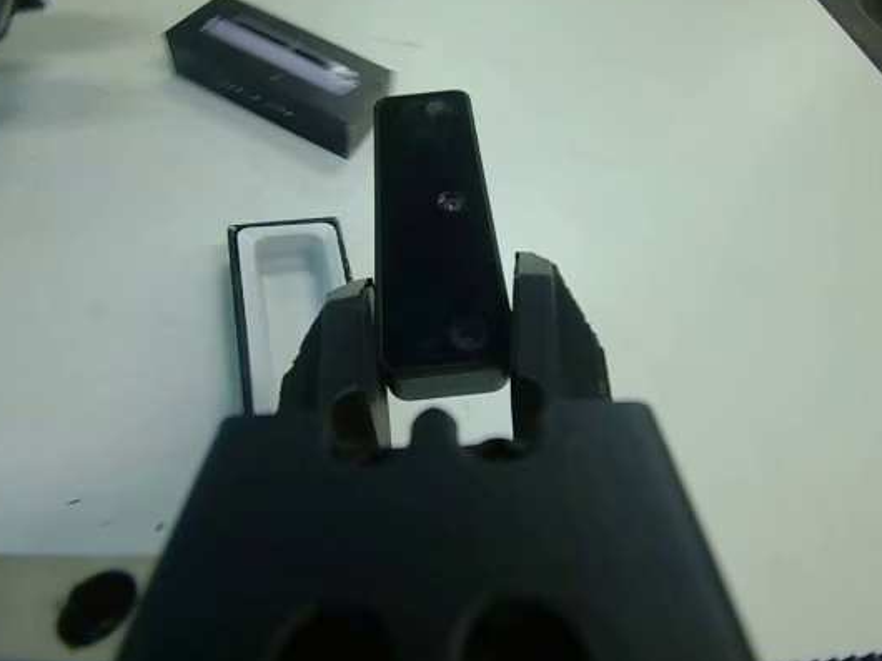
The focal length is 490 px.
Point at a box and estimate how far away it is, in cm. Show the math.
Location: (293, 79)
Opposite edges: (253, 110), (294, 26)
Size in pixels = √((294 - 253)² + (110 - 26)²) = 93 px
True size ≈ 5.3 cm
Depth = focal length · true size / size in pixels = 490 · 5.3 / 93 = 27.9 cm
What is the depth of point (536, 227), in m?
0.279
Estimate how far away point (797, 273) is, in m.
0.306
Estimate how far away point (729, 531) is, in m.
0.221
